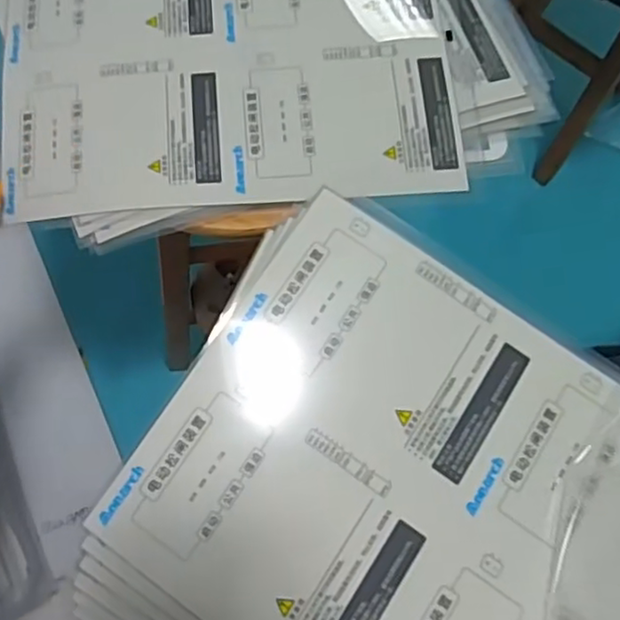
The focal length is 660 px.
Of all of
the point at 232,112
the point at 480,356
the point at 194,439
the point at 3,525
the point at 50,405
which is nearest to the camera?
the point at 194,439

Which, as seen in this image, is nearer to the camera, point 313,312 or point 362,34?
point 313,312

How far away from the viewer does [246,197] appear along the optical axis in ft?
1.65

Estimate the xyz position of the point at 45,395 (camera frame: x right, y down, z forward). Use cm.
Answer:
(-47.9, 15.4, 114.4)

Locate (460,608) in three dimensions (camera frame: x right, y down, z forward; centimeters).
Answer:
(8.9, 18.0, 41.9)

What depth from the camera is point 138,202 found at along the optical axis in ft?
1.62

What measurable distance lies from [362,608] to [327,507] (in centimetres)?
6.2

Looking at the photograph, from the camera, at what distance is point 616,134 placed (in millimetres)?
1263

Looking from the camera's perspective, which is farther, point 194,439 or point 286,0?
point 286,0

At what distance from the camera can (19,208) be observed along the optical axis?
50.1 cm

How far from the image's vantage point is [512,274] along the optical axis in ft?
4.45

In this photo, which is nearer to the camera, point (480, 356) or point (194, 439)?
point (194, 439)

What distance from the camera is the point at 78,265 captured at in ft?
3.40

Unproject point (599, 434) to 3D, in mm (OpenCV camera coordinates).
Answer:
(186, 81, 459)

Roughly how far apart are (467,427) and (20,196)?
0.38 metres

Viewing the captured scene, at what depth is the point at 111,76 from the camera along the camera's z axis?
518 mm

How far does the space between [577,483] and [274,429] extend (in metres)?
0.20

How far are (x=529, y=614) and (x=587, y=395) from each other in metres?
0.14

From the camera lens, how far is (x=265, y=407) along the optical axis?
1.391 ft

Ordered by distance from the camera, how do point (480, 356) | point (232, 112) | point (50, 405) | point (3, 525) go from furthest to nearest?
point (50, 405), point (3, 525), point (232, 112), point (480, 356)

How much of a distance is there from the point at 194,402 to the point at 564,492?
243 millimetres

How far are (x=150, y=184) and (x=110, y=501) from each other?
236 millimetres

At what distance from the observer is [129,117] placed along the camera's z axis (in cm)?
50.9
